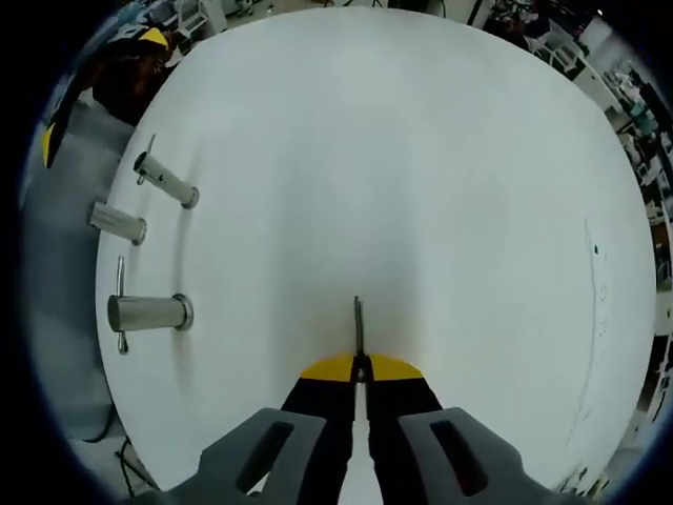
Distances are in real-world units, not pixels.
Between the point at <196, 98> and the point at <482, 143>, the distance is three hundred eight millimetres.
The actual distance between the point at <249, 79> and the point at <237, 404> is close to two hundred ninety-eight millimetres.
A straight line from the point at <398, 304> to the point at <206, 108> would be two hundred fifty-eight millimetres long.
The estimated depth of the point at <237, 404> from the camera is one hundred thirteen millimetres.
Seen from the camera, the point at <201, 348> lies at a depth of one hundred twenty millimetres.
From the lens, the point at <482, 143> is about one hundred forty-seven millimetres away.
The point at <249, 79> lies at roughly one hundred sixty-three millimetres from the camera.
